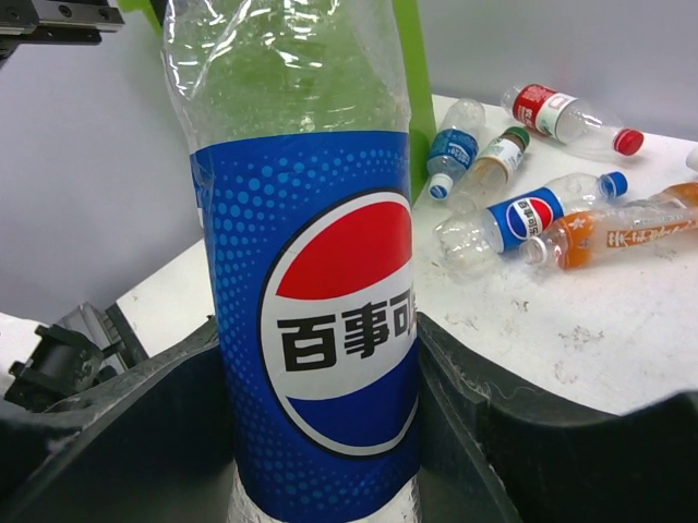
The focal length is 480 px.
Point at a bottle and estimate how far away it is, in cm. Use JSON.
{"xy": [288, 75], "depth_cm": 8.2}
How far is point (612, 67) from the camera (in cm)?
64.2
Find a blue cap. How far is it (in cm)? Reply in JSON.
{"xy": [612, 180], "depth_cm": 55.5}
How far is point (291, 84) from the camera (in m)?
0.08
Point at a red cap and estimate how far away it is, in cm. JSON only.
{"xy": [628, 142], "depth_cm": 59.3}
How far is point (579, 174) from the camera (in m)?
0.56
